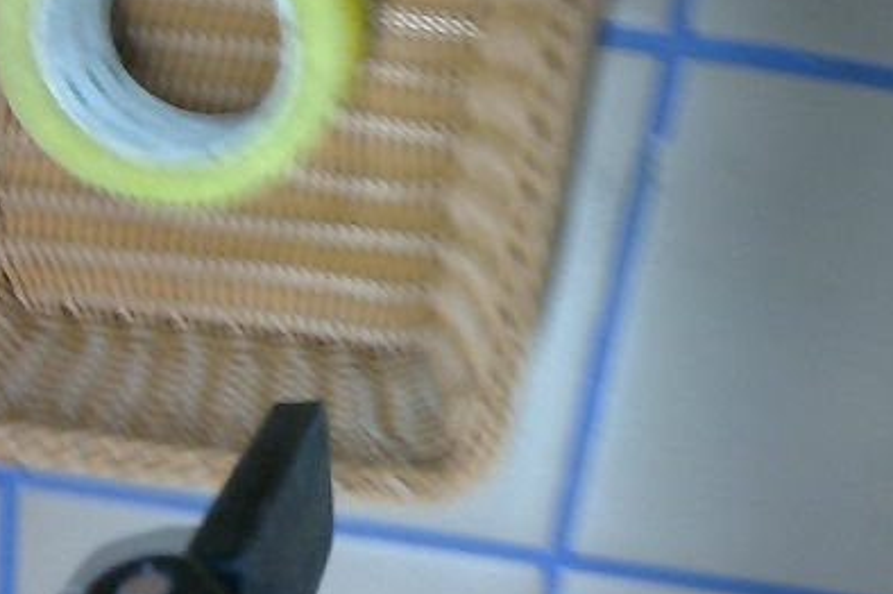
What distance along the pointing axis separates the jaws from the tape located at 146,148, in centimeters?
About 20.9 cm along the axis.

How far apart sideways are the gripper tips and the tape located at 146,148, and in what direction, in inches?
Looks like 6.4 in to the left.

